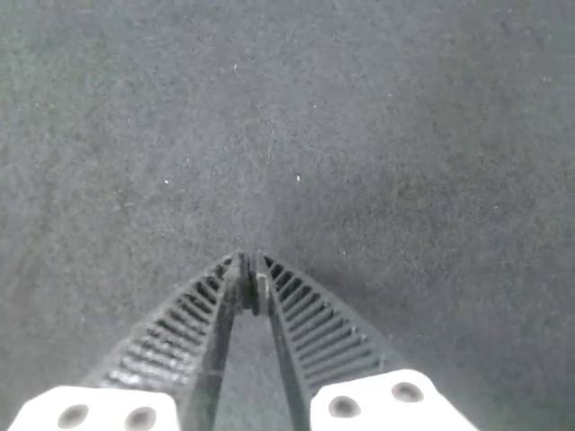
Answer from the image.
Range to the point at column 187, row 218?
approximately 151 millimeters
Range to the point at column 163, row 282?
approximately 149 millimeters
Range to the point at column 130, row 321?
approximately 149 millimeters
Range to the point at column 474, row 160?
approximately 148 millimeters
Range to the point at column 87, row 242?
approximately 152 millimeters
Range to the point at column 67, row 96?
approximately 157 millimeters
